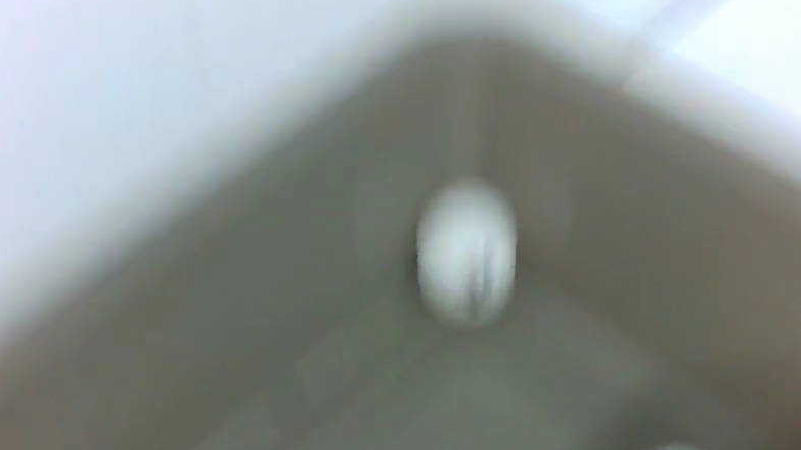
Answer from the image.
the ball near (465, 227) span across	3.8 cm
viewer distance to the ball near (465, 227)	35.0 cm
